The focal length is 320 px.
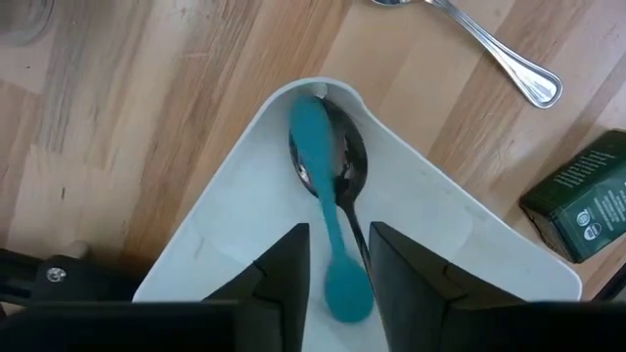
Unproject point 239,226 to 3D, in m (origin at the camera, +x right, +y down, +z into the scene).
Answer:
(-0.050, 0.031, 0.211)

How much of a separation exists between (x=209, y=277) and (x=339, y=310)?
92mm

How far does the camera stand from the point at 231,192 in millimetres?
201

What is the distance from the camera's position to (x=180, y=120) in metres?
0.184

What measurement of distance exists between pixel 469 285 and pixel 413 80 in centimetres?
15.7

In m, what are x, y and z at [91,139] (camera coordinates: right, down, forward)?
(-0.128, -0.023, 0.180)

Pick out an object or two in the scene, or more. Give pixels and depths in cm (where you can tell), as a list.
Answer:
- white tray (245, 225): 21.1 cm
- metal spoon (347, 161): 17.5 cm
- teal spoon (323, 186)

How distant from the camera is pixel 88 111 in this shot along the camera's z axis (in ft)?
0.572

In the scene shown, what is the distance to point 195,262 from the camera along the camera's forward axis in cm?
19.9

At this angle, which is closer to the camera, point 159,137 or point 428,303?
point 428,303

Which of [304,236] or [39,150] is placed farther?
[39,150]

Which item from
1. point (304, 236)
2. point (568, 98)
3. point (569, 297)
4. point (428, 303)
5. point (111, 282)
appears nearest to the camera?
point (428, 303)

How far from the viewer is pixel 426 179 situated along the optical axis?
0.719ft

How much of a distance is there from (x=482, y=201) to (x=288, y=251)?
8.06 inches

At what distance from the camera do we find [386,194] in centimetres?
21.9

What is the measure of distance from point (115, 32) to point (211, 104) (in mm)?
58

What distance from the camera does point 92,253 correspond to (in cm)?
20.5

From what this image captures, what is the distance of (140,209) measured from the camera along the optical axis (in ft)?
0.655
